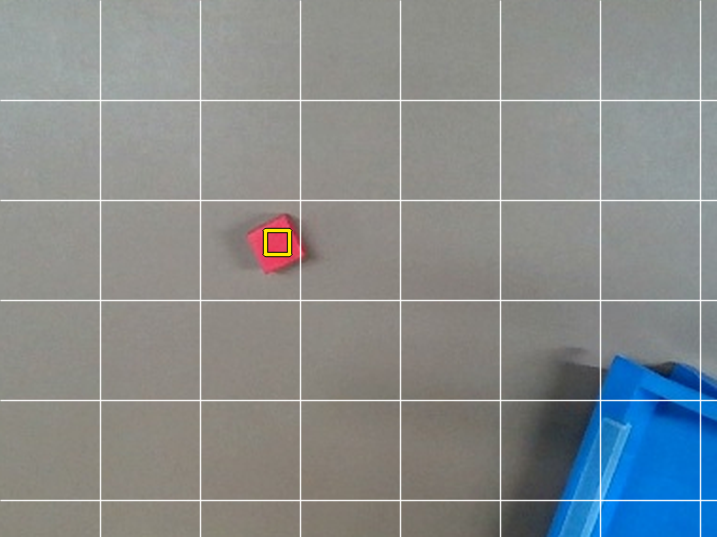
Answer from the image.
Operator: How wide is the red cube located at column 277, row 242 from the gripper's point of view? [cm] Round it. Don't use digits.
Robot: Four centimetres.
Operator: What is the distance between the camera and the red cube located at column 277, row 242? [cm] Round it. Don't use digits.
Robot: Fifty-eight centimetres.
